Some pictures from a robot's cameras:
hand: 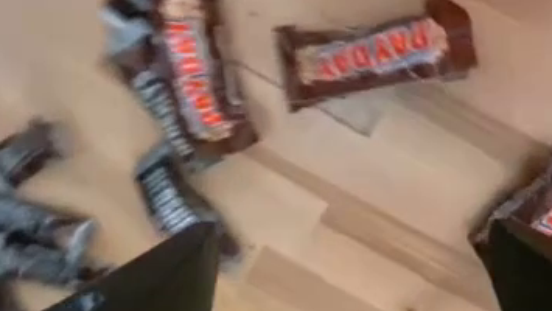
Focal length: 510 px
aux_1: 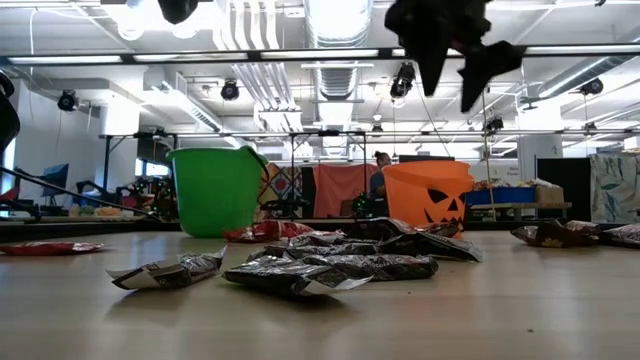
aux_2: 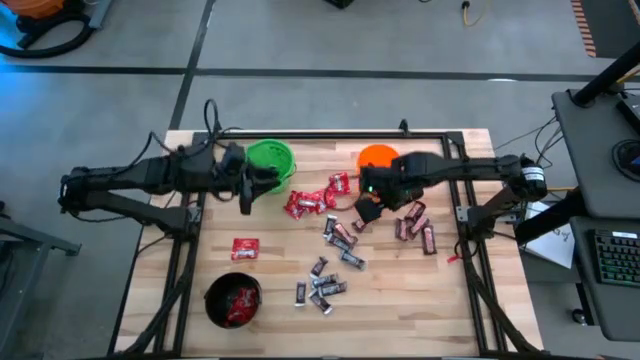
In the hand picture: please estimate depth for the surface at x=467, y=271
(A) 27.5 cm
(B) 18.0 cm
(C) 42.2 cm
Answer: A
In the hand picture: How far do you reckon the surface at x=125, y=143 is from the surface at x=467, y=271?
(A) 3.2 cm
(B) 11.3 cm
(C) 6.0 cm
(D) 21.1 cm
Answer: D
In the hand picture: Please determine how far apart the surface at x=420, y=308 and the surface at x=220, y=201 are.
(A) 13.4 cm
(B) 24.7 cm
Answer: A
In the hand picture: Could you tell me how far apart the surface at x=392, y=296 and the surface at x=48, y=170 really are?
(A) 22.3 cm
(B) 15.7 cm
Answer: A
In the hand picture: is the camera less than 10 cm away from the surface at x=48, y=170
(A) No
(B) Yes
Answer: A
